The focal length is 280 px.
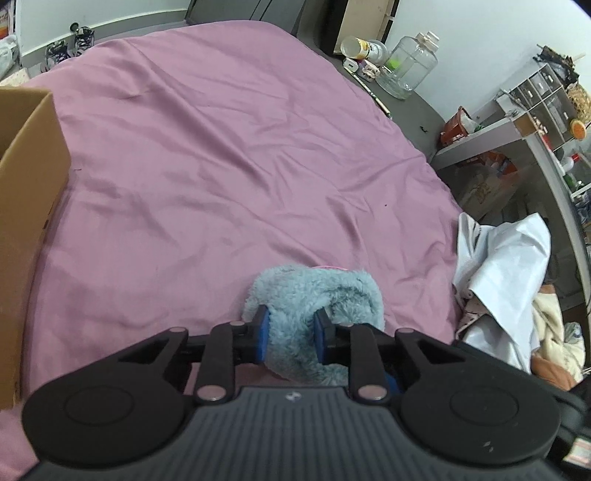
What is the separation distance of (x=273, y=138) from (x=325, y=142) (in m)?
0.07

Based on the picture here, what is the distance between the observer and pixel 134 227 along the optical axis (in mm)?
187

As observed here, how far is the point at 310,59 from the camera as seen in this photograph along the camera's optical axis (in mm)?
400

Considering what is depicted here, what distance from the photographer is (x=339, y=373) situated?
0.14 meters

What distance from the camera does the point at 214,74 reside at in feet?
0.94

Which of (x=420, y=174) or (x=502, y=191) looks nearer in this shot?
(x=420, y=174)

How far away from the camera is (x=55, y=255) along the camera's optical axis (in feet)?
0.49

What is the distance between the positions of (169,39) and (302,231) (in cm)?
33.6

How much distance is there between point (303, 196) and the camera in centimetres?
27.4

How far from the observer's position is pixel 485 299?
28.4 centimetres

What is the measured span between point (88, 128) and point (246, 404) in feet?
0.90

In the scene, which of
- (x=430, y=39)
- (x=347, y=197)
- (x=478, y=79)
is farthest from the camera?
(x=478, y=79)

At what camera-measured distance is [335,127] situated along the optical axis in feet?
1.16

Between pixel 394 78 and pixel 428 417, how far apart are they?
0.78 metres

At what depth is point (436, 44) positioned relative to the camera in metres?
0.49

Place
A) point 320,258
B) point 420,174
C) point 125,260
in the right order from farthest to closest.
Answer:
point 420,174, point 320,258, point 125,260

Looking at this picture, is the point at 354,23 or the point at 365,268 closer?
the point at 365,268

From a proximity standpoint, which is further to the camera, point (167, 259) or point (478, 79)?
point (478, 79)

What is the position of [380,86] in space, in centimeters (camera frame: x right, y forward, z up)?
(23.4, 61.5, 42.7)

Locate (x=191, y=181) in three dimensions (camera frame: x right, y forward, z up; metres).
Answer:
(-0.087, 0.222, 0.057)

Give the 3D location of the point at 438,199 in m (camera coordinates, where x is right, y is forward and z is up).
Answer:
(0.236, 0.395, 0.077)

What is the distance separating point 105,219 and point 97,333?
8.7 centimetres

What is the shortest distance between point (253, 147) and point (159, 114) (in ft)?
0.35
